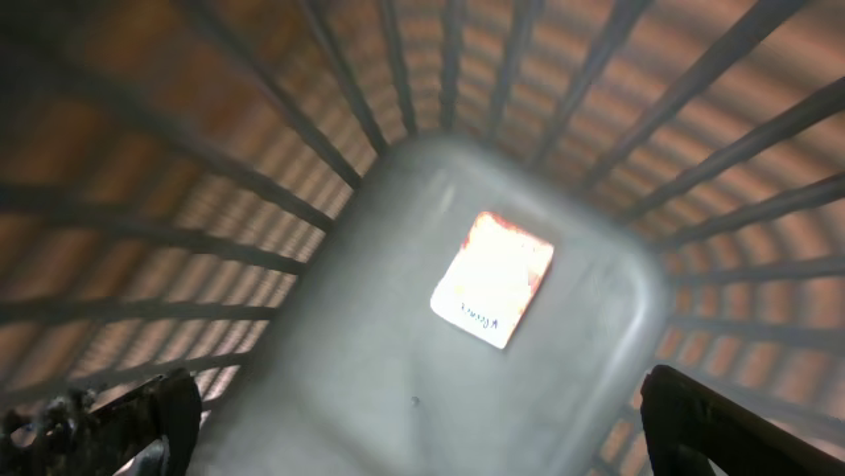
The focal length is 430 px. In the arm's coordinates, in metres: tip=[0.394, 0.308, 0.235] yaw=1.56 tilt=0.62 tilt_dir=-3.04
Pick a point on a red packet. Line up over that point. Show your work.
Red packet: pixel (485, 290)
Spot straight below the gripper: (444, 335)
Offset right in the picture ≈ 0.028 m
Offset up in the picture ≈ 0.030 m
Picture right, in the arm's axes = (cos(yaw), sin(yaw)) = (cos(1.56), sin(1.56)) = (0.011, 1.000)
Picture up, in the arm's axes = (-sin(yaw), cos(yaw)) = (-1.000, 0.011)
Move = offset right × picture right + offset up × picture up = 0.028 × (0.011, 1.000) + 0.030 × (-1.000, 0.011) = (-0.030, 0.028) m
Target = tip + move = (0.394, 0.308) + (-0.030, 0.028) = (0.364, 0.336) m
Length of the move = √((-0.030)² + 0.028²) = 0.041 m
Lined up before the move (within 0.02 m)? 0.041 ≥ 0.02, so no
